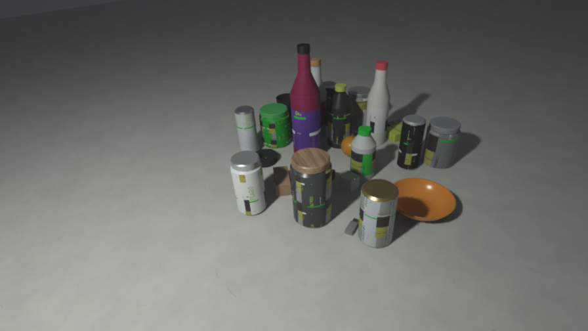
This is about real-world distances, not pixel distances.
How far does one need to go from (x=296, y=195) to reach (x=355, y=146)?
21.2 centimetres

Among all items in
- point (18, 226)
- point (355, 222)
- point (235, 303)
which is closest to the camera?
point (235, 303)

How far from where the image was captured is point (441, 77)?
54.30 inches

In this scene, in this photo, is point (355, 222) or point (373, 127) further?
point (373, 127)

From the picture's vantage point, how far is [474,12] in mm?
2444

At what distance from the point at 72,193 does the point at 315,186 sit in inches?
25.27

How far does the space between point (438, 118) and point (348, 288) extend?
19.57 inches

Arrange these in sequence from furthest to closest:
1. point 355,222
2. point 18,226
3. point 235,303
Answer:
point 18,226
point 355,222
point 235,303

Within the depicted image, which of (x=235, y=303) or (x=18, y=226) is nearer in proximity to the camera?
(x=235, y=303)

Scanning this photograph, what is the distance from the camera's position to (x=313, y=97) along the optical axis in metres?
0.80

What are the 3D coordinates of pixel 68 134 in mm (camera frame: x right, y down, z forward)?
(-764, -103, 1127)

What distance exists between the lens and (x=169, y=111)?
1241 mm

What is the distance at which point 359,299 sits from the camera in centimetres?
55.2

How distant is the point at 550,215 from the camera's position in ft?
2.25

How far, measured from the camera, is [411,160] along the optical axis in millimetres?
827

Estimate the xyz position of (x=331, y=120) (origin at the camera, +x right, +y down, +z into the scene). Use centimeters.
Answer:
(10.4, -12.4, 91.7)

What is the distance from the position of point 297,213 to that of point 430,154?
0.39 metres

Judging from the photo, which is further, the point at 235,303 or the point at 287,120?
the point at 287,120

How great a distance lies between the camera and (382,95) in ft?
2.88

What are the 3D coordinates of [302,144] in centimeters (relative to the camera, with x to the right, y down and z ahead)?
(2.3, -5.6, 87.1)

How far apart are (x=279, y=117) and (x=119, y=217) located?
46.6cm

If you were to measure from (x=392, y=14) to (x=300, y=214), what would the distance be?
237.5 cm

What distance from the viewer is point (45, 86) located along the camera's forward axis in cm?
157.3
